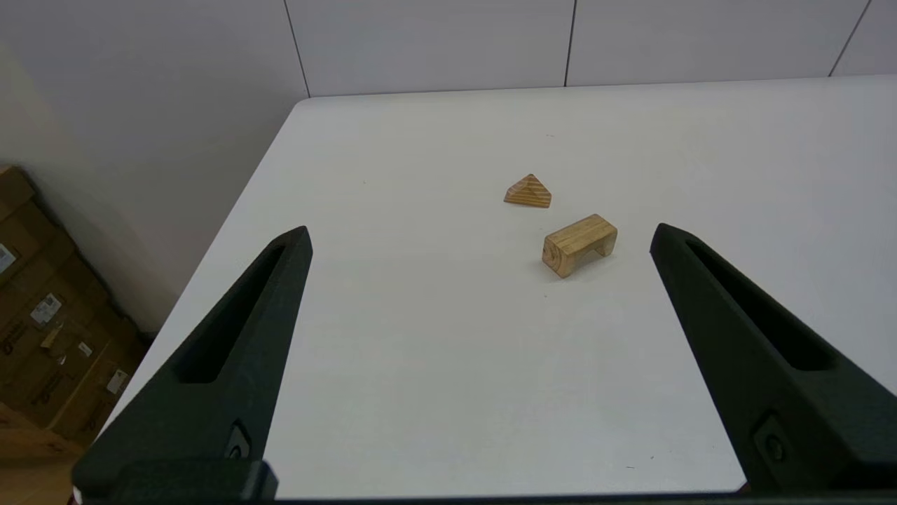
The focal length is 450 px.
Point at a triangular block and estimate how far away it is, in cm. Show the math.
Position in the image: (529, 191)
Edges: (510, 187), (550, 193)
Size in the image = √((550 − 510)² + (193 − 187)²) = 40 px
Physical size ≈ 4.3 cm
Distance from the camera = focal length × physical size / size in the image = 450 × 4.3 / 40 = 48.4 cm
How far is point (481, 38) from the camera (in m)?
0.643
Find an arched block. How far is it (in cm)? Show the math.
Position in the image: (579, 245)
Edges: (544, 262), (613, 226)
Size in the image = √((613 − 544)² + (262 − 226)²) = 78 px
Physical size ≈ 6.8 cm
Distance from the camera = focal length × physical size / size in the image = 450 × 6.8 / 78 = 39.2 cm
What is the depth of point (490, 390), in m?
0.321
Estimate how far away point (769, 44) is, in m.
0.644
